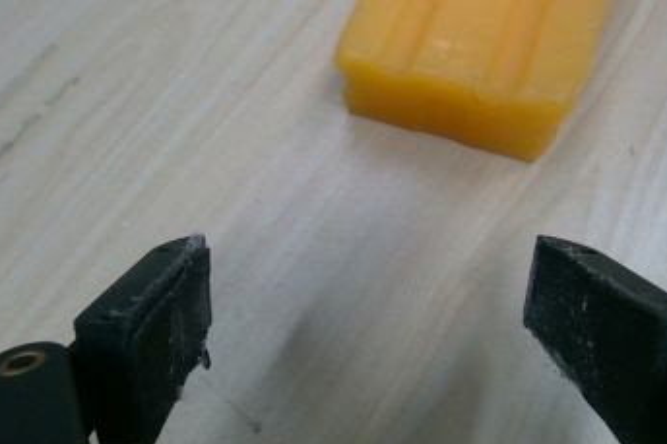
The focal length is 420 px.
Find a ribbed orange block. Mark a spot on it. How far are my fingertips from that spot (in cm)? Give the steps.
Where the fingertips would meet: at (367, 260), depth ~ 11.4 cm
Ribbed orange block: at (464, 70), depth ~ 11.8 cm
Forward = object depth - fingertip depth = 11.8 - 11.4 = 0.4 cm
Right of the fingertips ~ 2.8 cm
Down from the fingertips ~ -5.3 cm
Distance = sqrt(forward**2 + right**2 + down**2) = sqrt(0.4**2 + 2.8**2 + (-5.3)**2) = 6.0 cm
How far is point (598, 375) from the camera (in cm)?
7.5
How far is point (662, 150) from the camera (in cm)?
13.4
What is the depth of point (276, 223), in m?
0.144
